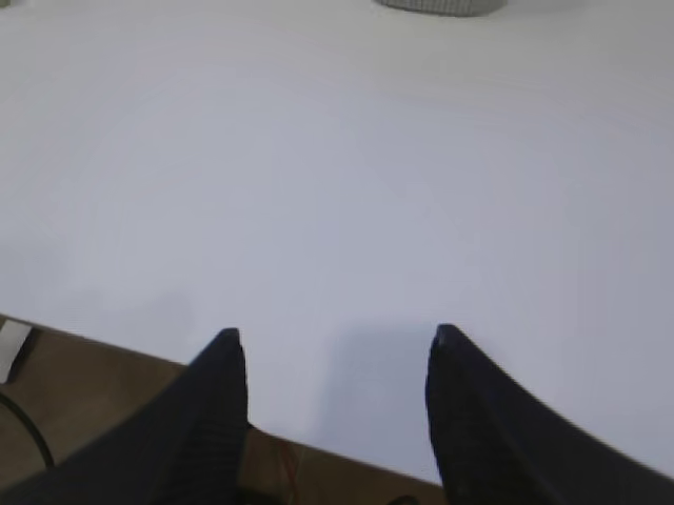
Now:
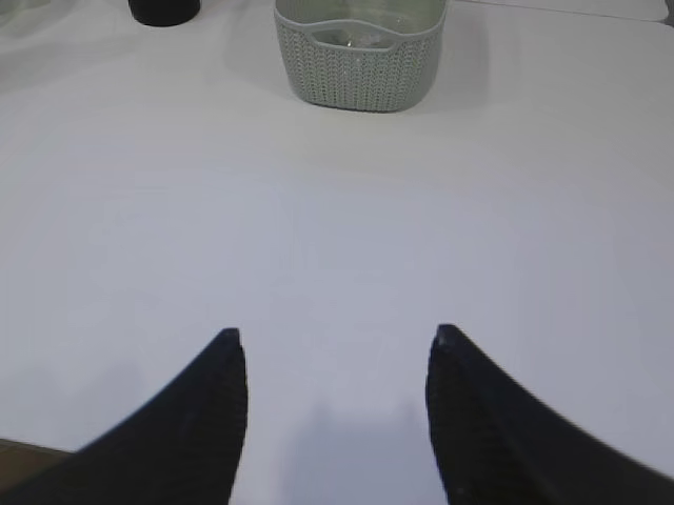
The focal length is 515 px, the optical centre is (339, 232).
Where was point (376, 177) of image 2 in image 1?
[448, 91]
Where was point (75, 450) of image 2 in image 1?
[142, 350]
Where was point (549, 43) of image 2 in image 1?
out of view
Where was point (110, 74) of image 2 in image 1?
out of view
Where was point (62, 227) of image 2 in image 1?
[125, 132]
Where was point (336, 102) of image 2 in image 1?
[410, 4]
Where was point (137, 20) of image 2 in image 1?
out of view
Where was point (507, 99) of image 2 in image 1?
[606, 5]
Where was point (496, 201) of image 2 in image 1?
[582, 124]
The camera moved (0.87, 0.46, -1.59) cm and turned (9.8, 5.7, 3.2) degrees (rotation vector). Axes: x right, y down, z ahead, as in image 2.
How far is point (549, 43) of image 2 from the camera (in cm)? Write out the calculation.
Match in image 1: out of view, so can't triangulate
Depth ≈ 57.7 cm
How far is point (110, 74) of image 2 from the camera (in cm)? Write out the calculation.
Match in image 1: out of view, so can't triangulate
Depth ≈ 53.0 cm
